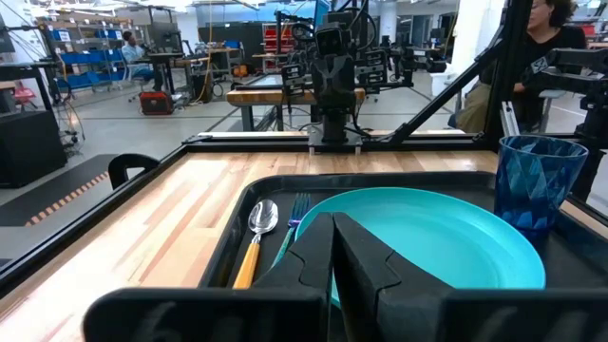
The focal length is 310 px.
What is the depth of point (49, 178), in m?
2.798
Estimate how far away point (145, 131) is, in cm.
408.3
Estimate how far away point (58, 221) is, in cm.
209.0
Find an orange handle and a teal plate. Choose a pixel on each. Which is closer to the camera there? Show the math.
Orange handle: at (243, 272), depth ≈ 33.8 cm
Teal plate: at (448, 236), depth ≈ 38.8 cm
Compare the depths: 33.8 < 38.8
Closer to the camera: orange handle
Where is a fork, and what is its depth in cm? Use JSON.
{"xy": [305, 196], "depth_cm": 51.3}
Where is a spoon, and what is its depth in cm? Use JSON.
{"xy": [262, 219], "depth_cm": 44.3}
